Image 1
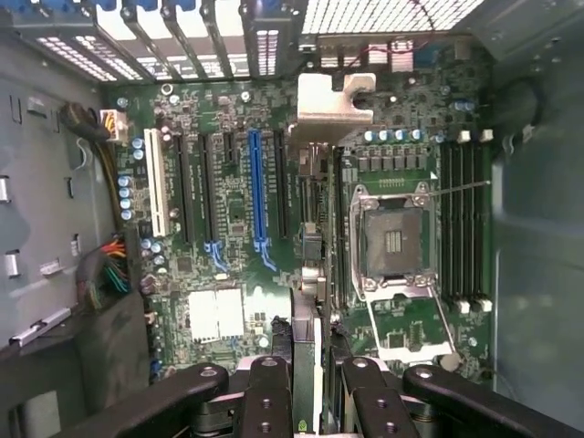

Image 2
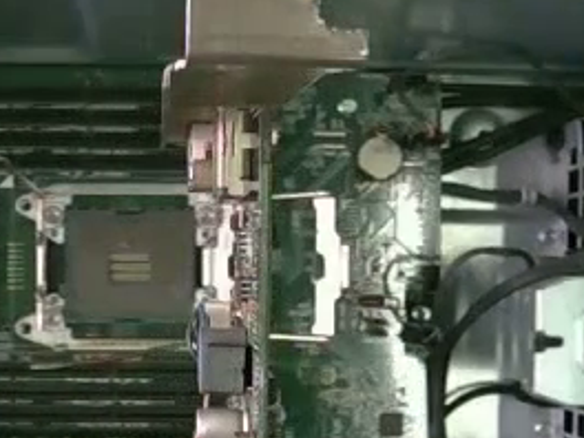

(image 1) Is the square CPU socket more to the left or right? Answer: Right
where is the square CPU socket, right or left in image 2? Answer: Left
